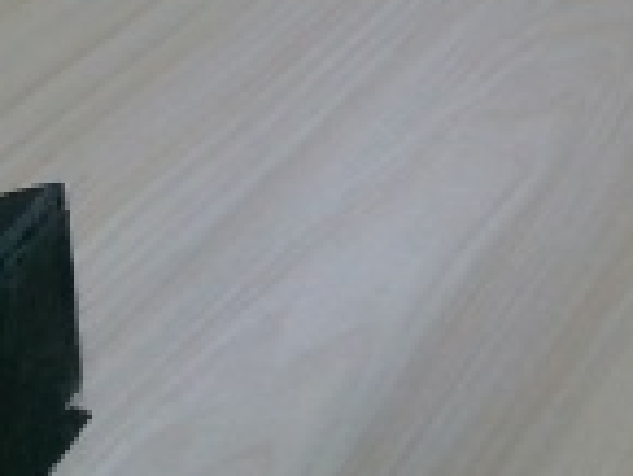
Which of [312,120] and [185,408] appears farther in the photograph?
[312,120]

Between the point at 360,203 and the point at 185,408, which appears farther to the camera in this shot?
the point at 360,203

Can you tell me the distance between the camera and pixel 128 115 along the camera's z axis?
296mm

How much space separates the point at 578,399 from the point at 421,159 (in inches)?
3.34

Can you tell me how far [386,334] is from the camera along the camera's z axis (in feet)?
0.843

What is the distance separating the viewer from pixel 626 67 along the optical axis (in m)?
0.303

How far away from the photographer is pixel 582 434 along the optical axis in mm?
242

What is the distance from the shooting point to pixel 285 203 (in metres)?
0.279

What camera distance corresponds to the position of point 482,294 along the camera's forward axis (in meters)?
0.262

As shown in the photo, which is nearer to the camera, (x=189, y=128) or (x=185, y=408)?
(x=185, y=408)

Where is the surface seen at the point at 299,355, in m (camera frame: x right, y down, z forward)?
(-0.004, 0.031, 0.255)

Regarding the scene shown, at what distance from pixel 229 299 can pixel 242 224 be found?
0.078 ft

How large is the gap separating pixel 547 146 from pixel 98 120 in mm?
139

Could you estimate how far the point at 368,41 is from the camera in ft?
1.015

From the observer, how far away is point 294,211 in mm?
277

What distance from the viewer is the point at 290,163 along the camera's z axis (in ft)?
0.936

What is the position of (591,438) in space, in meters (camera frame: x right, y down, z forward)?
(0.070, 0.051, 0.241)

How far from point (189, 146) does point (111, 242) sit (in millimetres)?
39

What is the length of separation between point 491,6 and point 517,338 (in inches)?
4.82

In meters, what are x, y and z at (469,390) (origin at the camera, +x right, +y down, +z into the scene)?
(0.040, 0.040, 0.249)

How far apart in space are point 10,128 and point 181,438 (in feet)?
0.377
